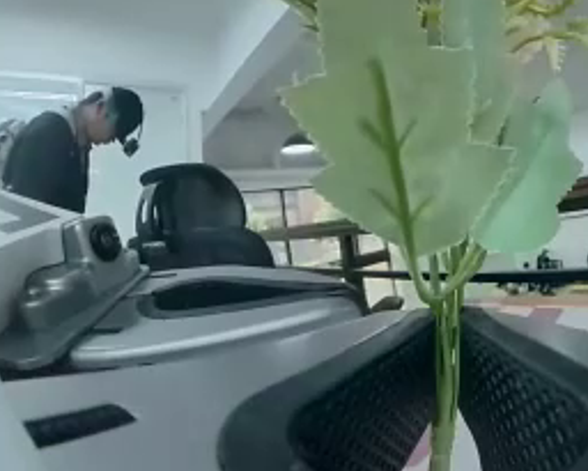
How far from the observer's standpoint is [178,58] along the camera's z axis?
373.1cm

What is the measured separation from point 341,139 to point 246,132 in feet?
22.520

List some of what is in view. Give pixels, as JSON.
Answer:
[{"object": "cap", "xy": [127, 106]}]

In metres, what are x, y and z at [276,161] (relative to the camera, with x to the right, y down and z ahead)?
(-0.371, -1.403, 7.015)

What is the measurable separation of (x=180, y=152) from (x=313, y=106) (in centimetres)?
399.9

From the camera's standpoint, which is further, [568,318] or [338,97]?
[568,318]

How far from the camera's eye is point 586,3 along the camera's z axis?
9.561 feet

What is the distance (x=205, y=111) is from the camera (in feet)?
12.603

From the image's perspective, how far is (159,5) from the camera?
3582 millimetres

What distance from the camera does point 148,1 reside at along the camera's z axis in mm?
3535

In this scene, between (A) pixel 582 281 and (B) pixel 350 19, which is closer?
(B) pixel 350 19

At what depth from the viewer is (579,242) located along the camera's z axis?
535.4 cm

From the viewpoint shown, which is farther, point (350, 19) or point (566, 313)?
point (566, 313)

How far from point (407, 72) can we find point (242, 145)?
6.916 metres

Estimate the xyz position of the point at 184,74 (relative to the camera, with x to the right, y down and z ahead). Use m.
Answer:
(-1.286, -1.650, 3.758)

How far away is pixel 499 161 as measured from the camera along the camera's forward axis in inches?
2.93

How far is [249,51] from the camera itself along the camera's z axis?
2550 millimetres

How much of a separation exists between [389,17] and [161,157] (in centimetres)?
403.1
